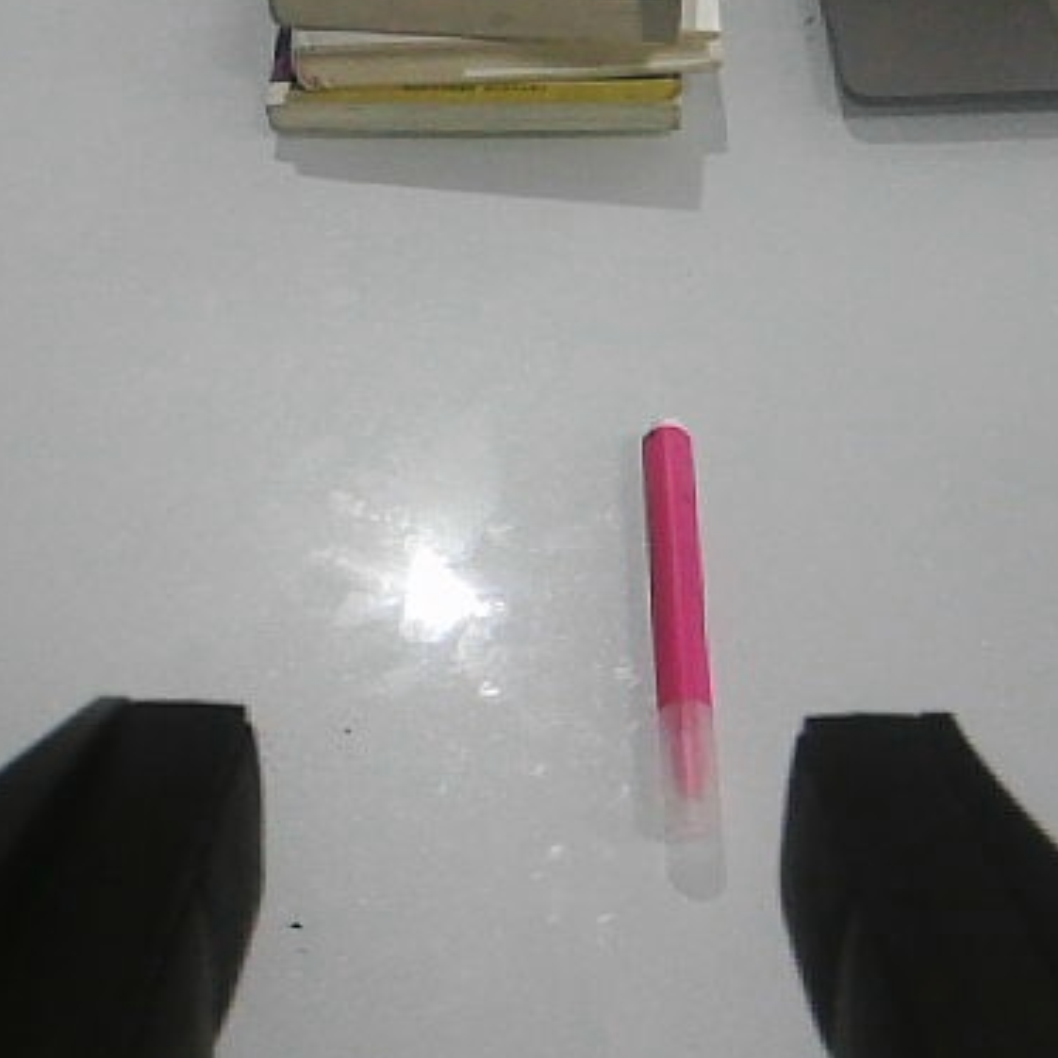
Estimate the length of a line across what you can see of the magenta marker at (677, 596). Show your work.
Physical size ~ 12.4 cm
Opposite edges: (665, 422), (694, 837)
Size in pixels = sqrt((694 - 665)**2 + (837 - 422)**2) = 416 px
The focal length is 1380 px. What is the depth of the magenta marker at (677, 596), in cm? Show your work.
Depth = focal length * physical size / size in pixels = 1380 * 12.4 / 416 = 41.1 cm
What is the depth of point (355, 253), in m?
0.49
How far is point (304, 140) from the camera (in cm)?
52.4
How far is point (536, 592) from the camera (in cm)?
41.4
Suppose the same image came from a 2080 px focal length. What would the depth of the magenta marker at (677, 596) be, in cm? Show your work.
Depth = focal length * physical size / size in pixels = 2080 * 12.4 / 416 = 62.0 cm
